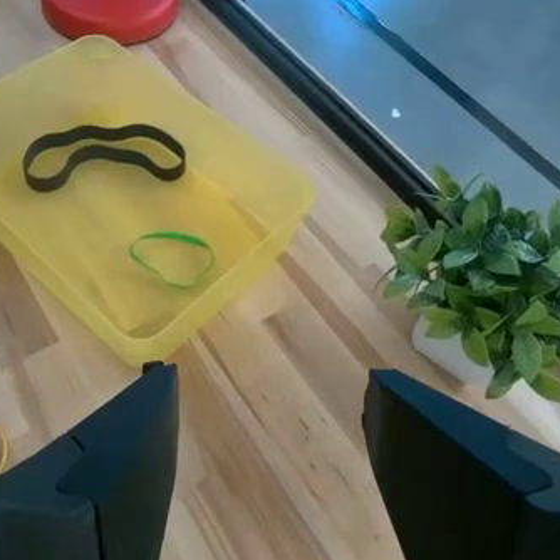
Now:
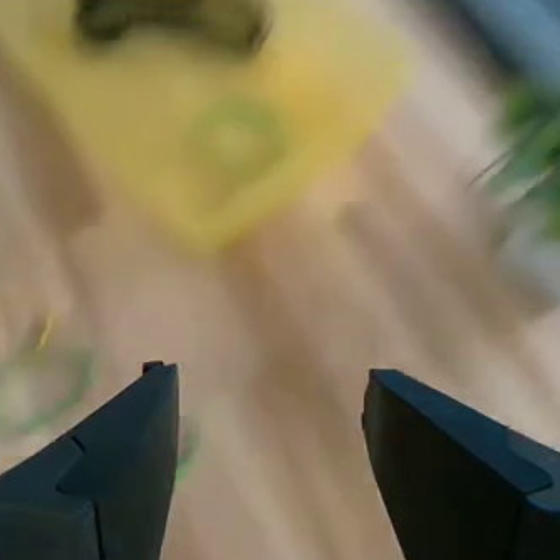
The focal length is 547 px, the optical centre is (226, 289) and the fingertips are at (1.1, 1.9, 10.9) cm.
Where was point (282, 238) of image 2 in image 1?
[217, 348]
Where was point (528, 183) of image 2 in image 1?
[416, 288]
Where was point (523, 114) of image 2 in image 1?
[403, 234]
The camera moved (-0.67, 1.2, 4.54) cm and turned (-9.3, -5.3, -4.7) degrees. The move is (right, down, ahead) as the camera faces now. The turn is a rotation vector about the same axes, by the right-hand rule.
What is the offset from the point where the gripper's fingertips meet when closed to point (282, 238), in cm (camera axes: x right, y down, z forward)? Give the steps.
Match in image 1: (217, 348)
Lens distortion: small
Corrected for the turn = (217, 348) rotated by (9.3, 5.3, 4.7) degrees = (267, 260)
Parallax in y = 260 − 238 = 22 px
Pixels from centre = 260 − 289 = -29 px
Depth = (focal length × move down − pixels from centre × move ahead) ÷ parallax = (547 × 1.2 − (-29) × 4.54) ÷ 22 = (656.4 − (-131.66)) ÷ 22 = 788.06 ÷ 22 = 35.8 cm
Right of the camera = (x − centre x) × depth ÷ focal length = (282 − 226) × 35.8 ÷ 547 = 3.7 cm
Down from the camera = (y − centre y) × depth ÷ focal length = (238 − 289) × 35.8 ÷ 547 = -3.3 cm
Offset = (right, down, depth) − fingertips = (3.7, -3.3, 35.8) − (1.1, 1.9, 10.9) = (2.6, -5.2, 24.9) cm
Between the fingers? no
